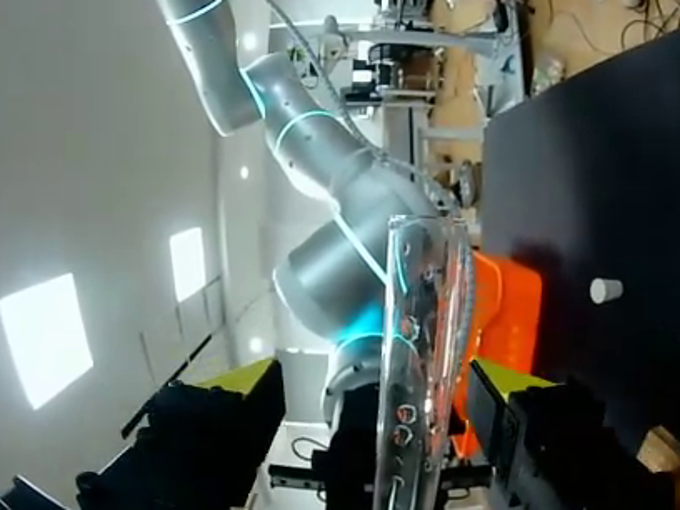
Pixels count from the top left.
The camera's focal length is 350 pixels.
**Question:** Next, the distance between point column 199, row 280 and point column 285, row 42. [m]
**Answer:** 3.912 m.

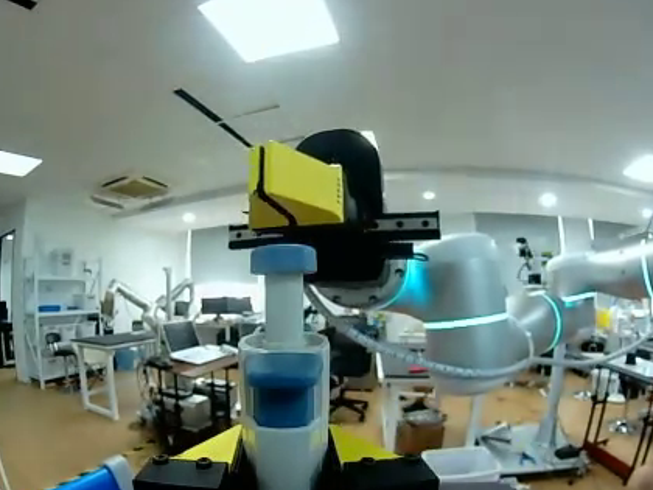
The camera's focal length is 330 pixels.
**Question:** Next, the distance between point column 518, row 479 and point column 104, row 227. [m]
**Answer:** 6.014 m.

